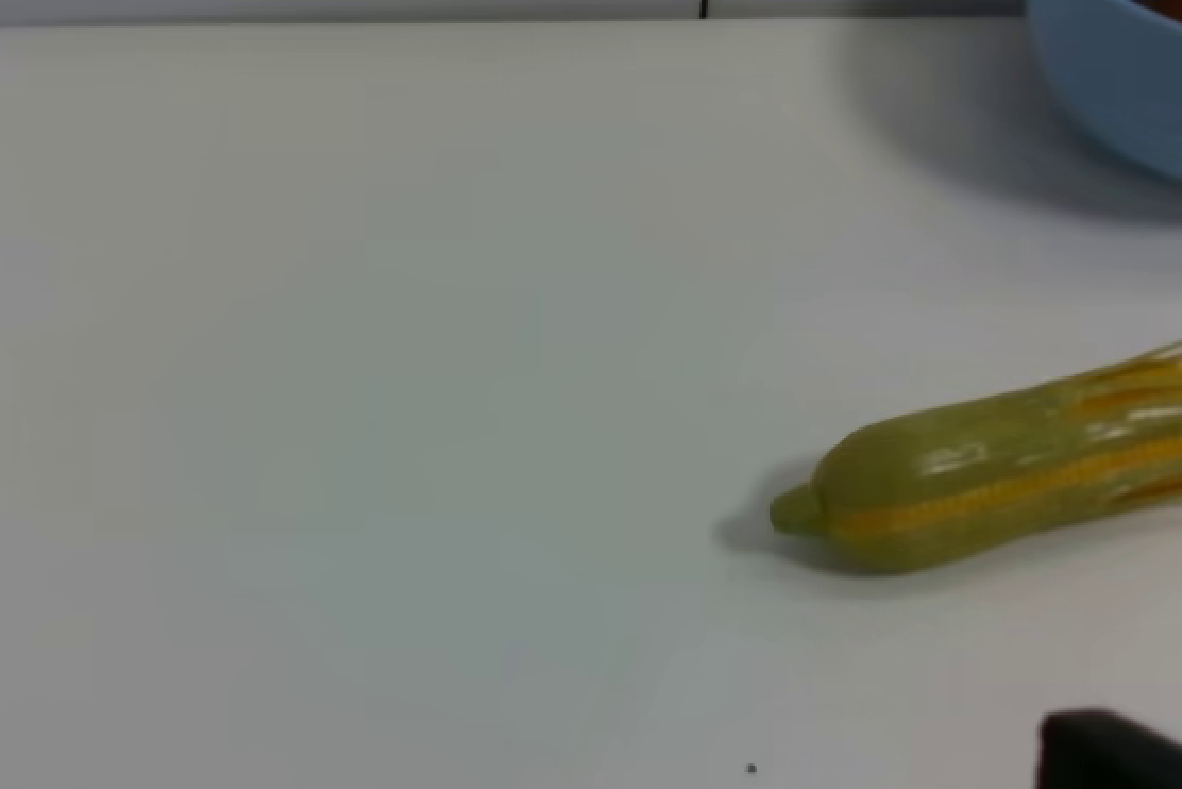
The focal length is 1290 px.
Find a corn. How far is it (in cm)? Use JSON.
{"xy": [991, 481], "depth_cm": 35.6}
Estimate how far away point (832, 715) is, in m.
0.35
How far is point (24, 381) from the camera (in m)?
0.45
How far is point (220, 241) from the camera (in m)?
0.50
